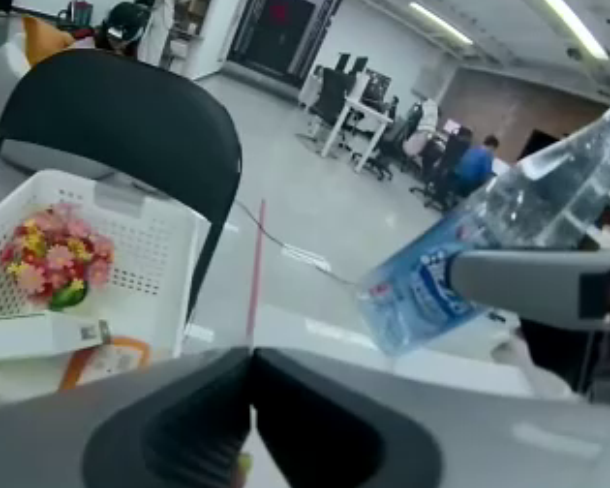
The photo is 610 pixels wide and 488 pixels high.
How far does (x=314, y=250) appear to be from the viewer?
1.73 metres

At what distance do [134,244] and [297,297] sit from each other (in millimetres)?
991

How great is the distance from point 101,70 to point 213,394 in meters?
0.51

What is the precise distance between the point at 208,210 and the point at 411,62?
6.21 m

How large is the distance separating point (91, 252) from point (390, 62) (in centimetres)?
618.0

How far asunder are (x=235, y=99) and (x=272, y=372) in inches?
170.07

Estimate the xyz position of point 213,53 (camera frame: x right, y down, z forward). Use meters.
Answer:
(-1.387, -3.086, 3.940)

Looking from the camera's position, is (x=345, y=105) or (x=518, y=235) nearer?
(x=518, y=235)

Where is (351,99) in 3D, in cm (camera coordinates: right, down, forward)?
(56.4, -159.2, 305.4)

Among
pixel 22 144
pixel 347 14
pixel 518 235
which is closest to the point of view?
pixel 518 235

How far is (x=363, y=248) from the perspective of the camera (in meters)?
2.04

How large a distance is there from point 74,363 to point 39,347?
217 millimetres

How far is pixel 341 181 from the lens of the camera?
9.748 ft

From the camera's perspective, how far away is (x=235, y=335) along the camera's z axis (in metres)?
1.03

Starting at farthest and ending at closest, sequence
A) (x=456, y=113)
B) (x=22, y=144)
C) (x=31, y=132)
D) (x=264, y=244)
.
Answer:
(x=456, y=113) > (x=264, y=244) > (x=22, y=144) > (x=31, y=132)

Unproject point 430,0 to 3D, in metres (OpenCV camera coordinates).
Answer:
(2.207, -3.749, 3.669)

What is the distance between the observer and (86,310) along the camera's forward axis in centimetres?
40.5

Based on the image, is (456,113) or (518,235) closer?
(518,235)

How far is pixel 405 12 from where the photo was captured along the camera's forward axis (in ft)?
14.43

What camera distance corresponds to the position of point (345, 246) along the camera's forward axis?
6.358 ft

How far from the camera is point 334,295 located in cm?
149.6

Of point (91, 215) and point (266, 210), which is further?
point (266, 210)

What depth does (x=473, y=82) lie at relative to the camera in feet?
16.92
